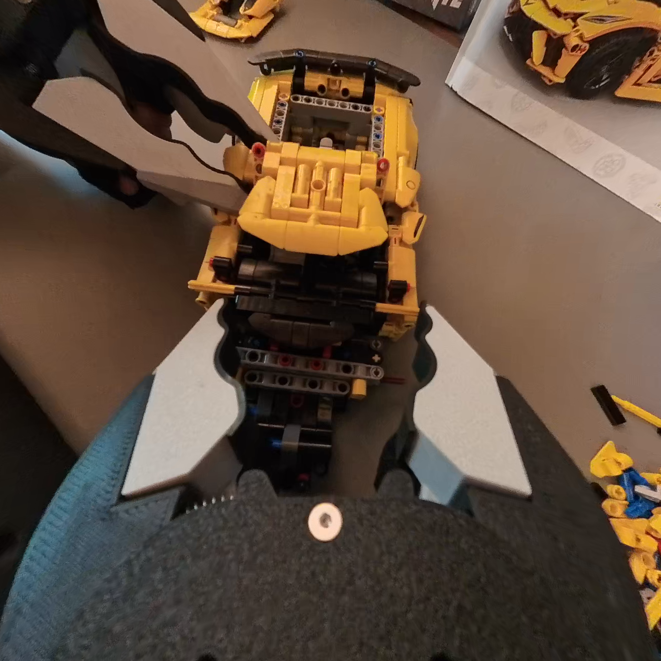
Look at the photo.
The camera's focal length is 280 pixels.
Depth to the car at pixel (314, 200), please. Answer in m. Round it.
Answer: About 0.13 metres
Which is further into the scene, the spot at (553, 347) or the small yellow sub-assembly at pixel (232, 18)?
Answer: The small yellow sub-assembly at pixel (232, 18)
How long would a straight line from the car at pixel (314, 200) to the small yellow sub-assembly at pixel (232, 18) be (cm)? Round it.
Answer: About 32 centimetres
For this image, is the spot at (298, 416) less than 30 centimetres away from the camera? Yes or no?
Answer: Yes
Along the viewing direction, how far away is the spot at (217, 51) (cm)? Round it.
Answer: About 28 centimetres
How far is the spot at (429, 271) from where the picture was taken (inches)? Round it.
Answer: About 8 inches
